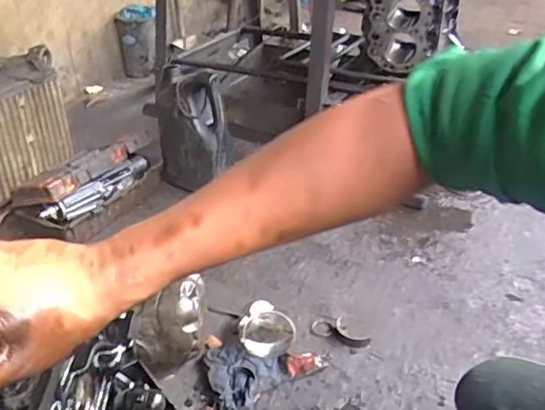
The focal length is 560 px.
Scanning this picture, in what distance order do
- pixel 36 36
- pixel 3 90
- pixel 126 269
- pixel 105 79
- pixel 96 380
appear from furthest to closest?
pixel 105 79, pixel 36 36, pixel 3 90, pixel 96 380, pixel 126 269

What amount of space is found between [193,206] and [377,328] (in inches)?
33.69

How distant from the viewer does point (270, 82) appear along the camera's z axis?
2.100 metres

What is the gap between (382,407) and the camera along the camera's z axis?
972 millimetres

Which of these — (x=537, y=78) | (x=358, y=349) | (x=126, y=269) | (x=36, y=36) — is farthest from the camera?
(x=36, y=36)

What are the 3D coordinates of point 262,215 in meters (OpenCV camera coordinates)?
(-0.006, 0.006, 0.352)

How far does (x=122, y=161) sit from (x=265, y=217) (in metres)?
1.241

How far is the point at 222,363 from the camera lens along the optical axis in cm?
102.9

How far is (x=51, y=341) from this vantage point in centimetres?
32.5

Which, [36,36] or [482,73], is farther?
[36,36]

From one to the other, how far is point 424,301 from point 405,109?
3.102ft

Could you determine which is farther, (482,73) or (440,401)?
(440,401)

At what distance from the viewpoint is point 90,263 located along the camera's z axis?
0.347m

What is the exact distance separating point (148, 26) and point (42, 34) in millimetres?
469

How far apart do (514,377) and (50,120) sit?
4.420 feet

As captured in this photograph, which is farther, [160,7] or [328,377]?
[160,7]

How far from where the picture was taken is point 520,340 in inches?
43.63

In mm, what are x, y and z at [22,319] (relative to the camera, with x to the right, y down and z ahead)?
(-142, 64, 314)

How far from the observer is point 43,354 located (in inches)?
12.79

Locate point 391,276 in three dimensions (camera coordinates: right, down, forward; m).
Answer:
(0.268, 0.161, 1.275)

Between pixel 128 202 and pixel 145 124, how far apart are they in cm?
68.5

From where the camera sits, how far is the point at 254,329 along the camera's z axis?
1.077 metres

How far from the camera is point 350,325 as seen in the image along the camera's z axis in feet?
3.712
